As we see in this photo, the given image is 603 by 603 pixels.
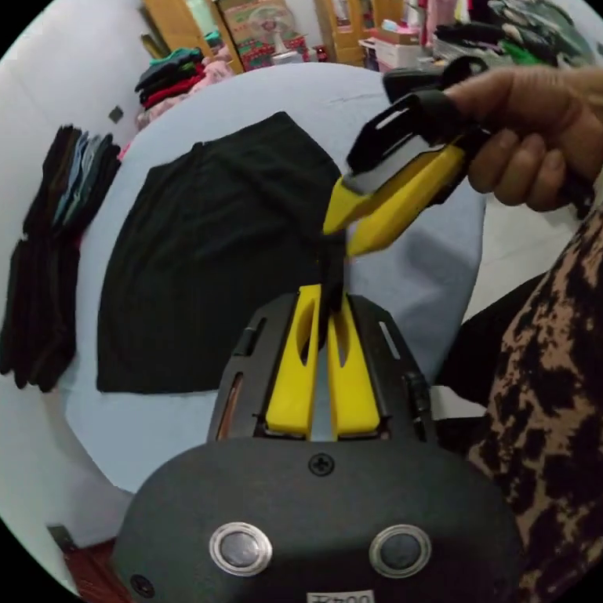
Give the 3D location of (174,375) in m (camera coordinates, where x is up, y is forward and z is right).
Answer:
(-0.099, 0.261, -0.170)

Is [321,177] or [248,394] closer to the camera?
[248,394]

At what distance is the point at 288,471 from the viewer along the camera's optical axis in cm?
4.6

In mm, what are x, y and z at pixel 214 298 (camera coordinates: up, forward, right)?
(4, 276, -113)

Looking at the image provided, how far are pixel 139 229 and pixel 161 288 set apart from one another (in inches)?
7.39

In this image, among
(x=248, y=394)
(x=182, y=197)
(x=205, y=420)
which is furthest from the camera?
(x=182, y=197)

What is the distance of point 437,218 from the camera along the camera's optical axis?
255 millimetres

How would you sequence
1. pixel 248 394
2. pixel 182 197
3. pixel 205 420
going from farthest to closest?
pixel 182 197 → pixel 205 420 → pixel 248 394

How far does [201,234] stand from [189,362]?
0.590 feet

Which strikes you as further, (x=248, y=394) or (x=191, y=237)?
(x=191, y=237)

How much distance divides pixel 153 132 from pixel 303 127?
67.1cm

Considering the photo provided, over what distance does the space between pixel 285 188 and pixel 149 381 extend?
342mm

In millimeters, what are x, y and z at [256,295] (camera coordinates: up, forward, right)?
(7, 264, -54)

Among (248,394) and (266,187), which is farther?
(266,187)

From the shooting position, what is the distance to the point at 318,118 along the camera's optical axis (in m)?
0.342

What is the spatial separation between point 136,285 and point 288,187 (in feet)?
0.966

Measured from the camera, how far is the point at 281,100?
40.3 cm

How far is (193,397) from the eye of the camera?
250 mm

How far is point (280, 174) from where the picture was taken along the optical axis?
30.9 centimetres

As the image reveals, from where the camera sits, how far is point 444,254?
24.8 cm

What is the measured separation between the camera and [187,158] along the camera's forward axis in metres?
0.375

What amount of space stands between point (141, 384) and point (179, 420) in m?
0.085

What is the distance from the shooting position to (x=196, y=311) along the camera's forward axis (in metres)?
0.277
